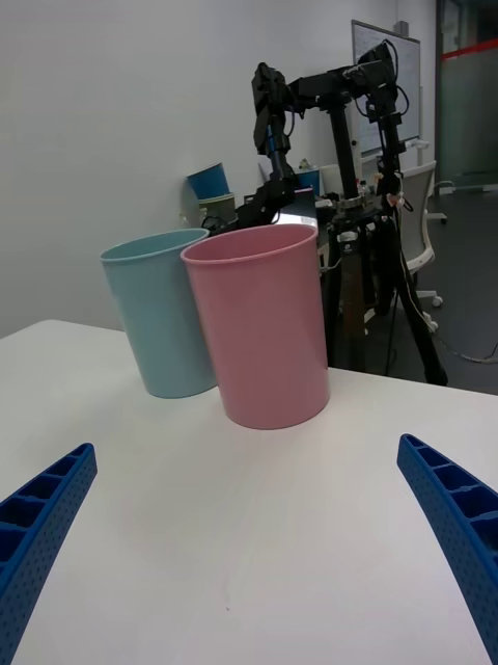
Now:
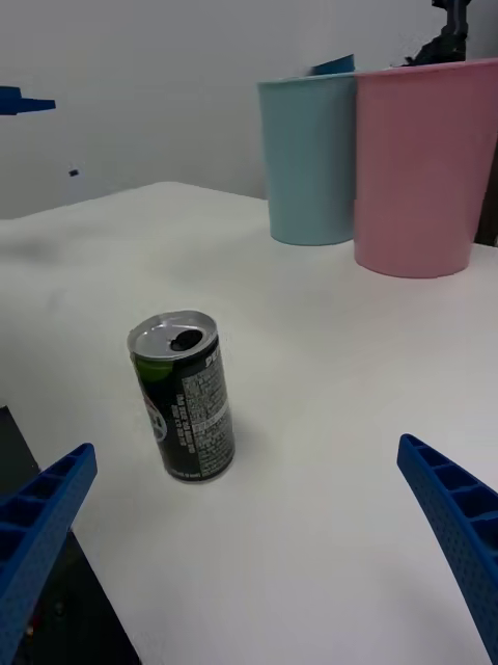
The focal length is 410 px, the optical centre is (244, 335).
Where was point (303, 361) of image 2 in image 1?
[163, 577]
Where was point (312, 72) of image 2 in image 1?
[186, 184]
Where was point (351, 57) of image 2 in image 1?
[219, 166]
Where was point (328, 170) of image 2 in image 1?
[183, 328]
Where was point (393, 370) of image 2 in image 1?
[254, 573]
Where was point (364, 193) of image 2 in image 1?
[215, 356]
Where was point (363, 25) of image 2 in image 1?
[227, 138]
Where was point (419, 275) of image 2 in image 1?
[283, 426]
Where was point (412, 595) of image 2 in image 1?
out of view
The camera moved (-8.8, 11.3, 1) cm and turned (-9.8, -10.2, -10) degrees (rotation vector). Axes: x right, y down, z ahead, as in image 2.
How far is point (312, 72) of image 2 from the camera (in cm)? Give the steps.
Match in image 1: (186, 184)
Lens distortion: small
Without the rotation = (186, 184) rotated by (9.8, 10.2, 10) degrees = (293, 97)
Parallax in y = 97 - 72 = 25 px
Pixels from centre = 97 - 335 = -238 px
Depth = (focal length · move down - pixels from centre · move ahead) / parallax = (410 · 11.3 - (-238) · 1) / 25 = (4633 - (-238)) / 25 = 4871 / 25 = 194.8 cm
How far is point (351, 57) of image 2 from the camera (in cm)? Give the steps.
Match in image 1: (219, 166)
Lens distortion: too large to triangulate
Depth ≈ 186.6 cm
